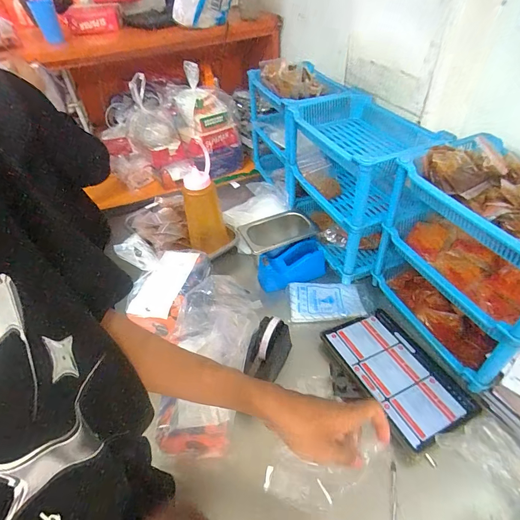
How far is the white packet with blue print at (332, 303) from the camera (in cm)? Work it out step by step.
Endpoints: (289, 303), (361, 301)
Actual size ≈ 15.9 cm
Size in pixels = √((361 - 289)² + (303 - 301)²) = 72 px
Focal length ≈ 340 px
Distance = focal length × actual size / size in pixels = 340 × 15.9 / 72 = 75.1 cm
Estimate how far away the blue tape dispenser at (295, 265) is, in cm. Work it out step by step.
Endpoints: (257, 277), (324, 255)
Actual size ≈ 16.5 cm
Size in pixels = √((324 - 257)² + (277 - 255)²) = 71 px
Distance = focal length × actual size / size in pixels = 340 × 16.5 / 71 = 79.0 cm
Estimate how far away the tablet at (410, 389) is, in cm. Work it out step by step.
Endpoints: (340, 324), (448, 432)
Actual size ≈ 27.8 cm
Size in pixels = √((448 - 340)² + (432 - 324)²) = 153 px
Distance = focal length × actual size / size in pixels = 340 × 27.8 / 153 = 61.8 cm
